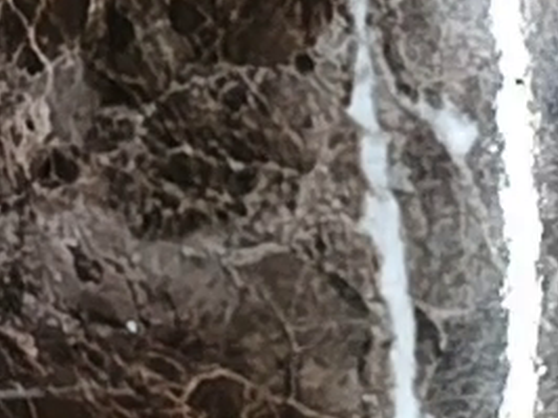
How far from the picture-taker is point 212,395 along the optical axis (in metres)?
0.116

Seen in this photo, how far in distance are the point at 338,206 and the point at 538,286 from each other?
1.46 inches

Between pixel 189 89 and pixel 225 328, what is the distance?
0.127ft

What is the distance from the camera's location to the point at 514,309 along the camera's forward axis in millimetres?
117

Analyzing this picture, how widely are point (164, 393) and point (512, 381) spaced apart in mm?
59

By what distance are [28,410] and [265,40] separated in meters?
0.074

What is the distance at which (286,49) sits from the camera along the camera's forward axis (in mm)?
114

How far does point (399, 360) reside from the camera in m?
0.116

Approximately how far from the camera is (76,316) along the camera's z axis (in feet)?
0.376

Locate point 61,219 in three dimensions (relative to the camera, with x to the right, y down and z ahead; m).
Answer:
(-0.035, 0.002, 0.114)

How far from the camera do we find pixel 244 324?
11.5cm

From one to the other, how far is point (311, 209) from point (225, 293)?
19mm

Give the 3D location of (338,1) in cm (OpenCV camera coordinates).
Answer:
(1.0, -3.4, 11.4)

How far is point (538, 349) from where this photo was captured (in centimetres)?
11.7

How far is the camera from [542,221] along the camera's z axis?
0.116 m

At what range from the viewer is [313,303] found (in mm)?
116

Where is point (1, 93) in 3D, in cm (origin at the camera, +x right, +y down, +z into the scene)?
(-4.6, -1.9, 11.3)
